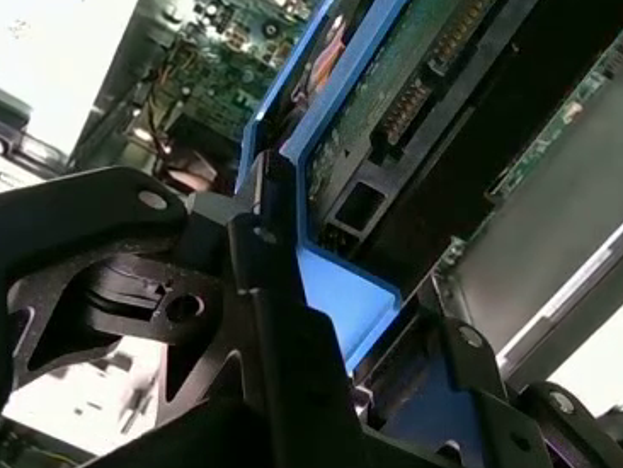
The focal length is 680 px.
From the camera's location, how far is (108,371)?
55.0 cm

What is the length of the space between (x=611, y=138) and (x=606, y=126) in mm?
16

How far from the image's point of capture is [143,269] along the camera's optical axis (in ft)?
0.339

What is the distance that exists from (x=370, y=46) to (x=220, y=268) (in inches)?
2.48

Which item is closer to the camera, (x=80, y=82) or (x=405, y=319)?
(x=405, y=319)

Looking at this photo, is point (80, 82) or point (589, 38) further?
point (80, 82)

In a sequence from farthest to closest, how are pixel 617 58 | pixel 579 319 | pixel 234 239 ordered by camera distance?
pixel 617 58
pixel 579 319
pixel 234 239

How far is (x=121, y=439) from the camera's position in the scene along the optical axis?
0.608 meters

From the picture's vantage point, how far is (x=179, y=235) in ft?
0.358

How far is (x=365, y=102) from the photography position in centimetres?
14.4

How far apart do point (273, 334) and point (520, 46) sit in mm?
71

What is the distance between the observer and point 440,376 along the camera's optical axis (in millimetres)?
118

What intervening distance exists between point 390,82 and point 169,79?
0.323 meters

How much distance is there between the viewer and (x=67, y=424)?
605mm

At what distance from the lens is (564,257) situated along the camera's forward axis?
0.347 metres

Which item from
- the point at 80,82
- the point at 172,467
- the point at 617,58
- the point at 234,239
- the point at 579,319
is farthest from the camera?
the point at 617,58

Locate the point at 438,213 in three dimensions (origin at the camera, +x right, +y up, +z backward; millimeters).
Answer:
(25, 4, -137)

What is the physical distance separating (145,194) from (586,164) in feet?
1.141

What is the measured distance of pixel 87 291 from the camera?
0.101 metres

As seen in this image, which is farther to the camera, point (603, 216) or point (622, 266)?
point (603, 216)

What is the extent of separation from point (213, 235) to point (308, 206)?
3.5cm

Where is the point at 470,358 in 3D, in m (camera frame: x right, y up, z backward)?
(0.029, -0.023, -0.123)

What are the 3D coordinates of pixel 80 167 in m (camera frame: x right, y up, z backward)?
(-0.114, 0.033, -0.332)
